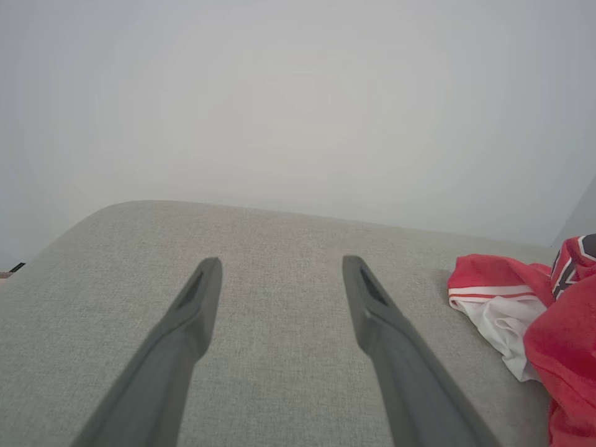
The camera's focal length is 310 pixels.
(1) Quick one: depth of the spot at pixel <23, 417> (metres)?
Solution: Looks like 0.197 metres.
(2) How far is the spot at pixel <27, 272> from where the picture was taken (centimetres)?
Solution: 30.7 centimetres, roughly.
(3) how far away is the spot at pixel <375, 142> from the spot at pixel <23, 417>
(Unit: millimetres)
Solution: About 613 millimetres.
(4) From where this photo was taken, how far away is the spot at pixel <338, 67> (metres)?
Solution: The camera is 0.531 metres from the spot at pixel <338, 67>.
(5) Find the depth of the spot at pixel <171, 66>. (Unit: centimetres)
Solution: Around 51.6 centimetres.
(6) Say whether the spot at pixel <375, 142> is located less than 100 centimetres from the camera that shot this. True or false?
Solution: true
